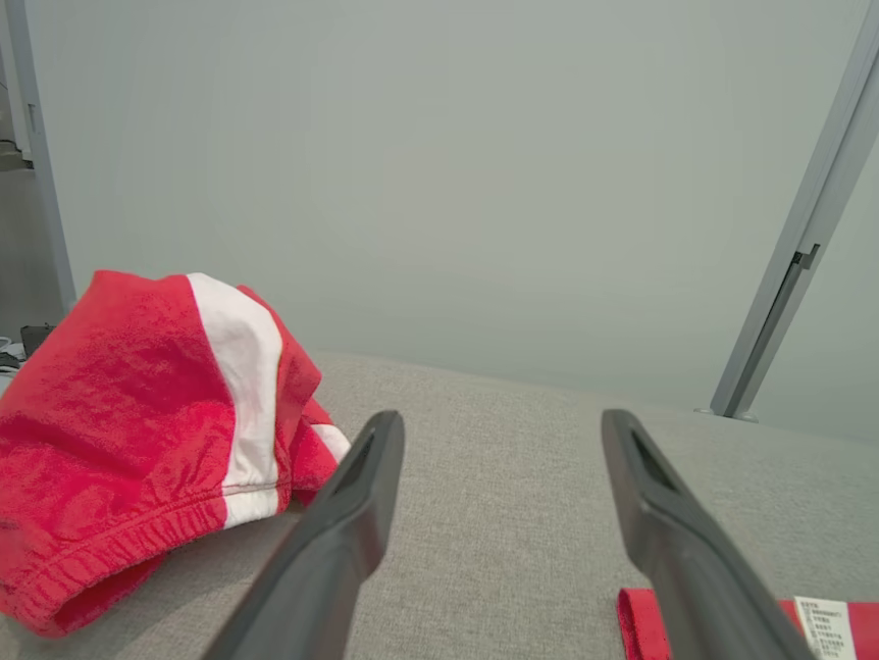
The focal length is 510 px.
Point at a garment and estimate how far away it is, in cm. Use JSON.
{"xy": [158, 437], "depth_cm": 21.6}
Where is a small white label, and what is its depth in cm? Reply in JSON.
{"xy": [833, 646], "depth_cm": 20.2}
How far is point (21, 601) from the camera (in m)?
0.16
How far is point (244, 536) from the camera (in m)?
0.24
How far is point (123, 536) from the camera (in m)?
0.18
